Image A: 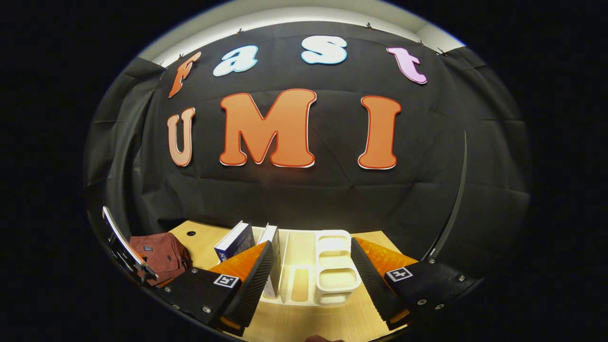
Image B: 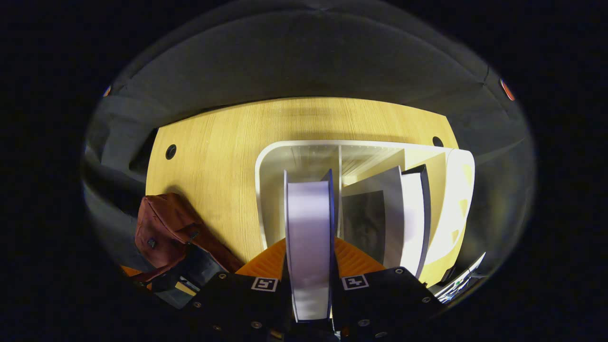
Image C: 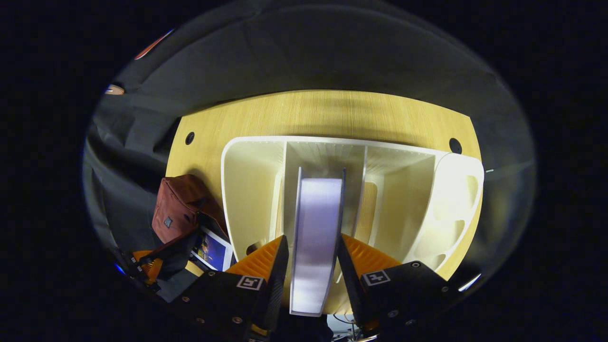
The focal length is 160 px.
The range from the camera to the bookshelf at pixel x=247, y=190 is 0.236 metres.
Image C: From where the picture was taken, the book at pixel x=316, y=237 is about 0.108 metres away.
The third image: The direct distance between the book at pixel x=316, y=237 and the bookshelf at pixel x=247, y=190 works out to 0.164 metres.
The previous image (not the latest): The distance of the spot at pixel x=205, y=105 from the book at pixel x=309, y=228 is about 0.404 metres.
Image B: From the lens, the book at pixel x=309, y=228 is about 0.098 metres away.
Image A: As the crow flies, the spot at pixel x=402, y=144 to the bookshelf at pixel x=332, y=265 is 0.530 metres.
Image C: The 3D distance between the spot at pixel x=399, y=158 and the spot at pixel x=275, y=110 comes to 0.316 metres.
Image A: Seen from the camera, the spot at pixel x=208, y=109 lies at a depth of 0.488 metres.
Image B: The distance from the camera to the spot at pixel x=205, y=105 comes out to 0.296 metres.
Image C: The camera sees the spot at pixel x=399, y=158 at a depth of 0.159 metres.
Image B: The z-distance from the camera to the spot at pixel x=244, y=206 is 0.317 metres.
